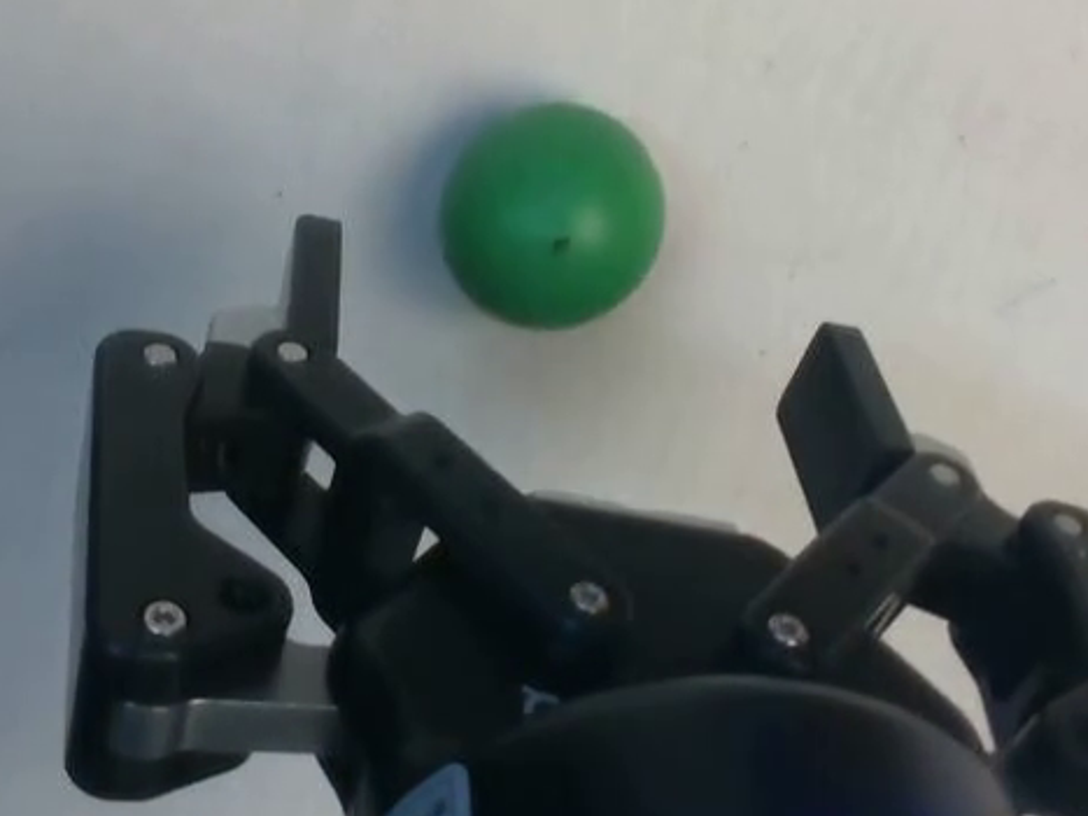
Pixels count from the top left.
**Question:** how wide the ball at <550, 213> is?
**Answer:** approx. 0.042 meters

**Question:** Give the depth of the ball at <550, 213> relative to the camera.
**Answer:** approx. 0.258 meters

